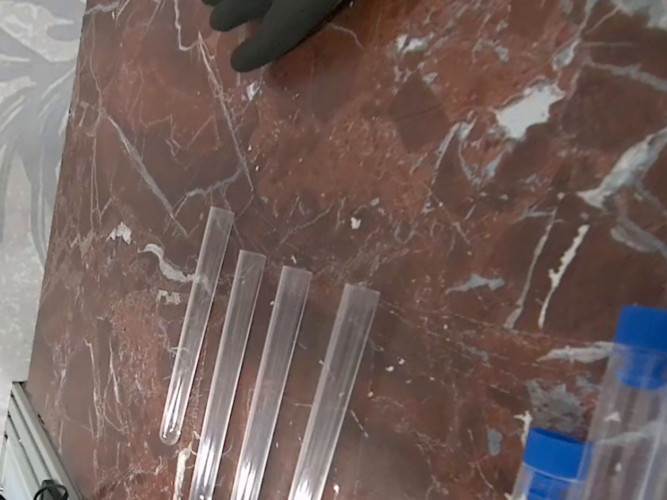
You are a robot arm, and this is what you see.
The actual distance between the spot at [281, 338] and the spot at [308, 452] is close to 0.057 m.
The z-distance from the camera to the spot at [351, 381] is 0.240 m.
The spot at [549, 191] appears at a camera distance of 0.201 m.
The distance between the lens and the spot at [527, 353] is 0.195 m.
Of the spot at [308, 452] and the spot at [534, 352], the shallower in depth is the spot at [534, 352].
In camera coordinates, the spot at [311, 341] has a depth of 0.263 m.
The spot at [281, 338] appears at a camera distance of 0.277 m.
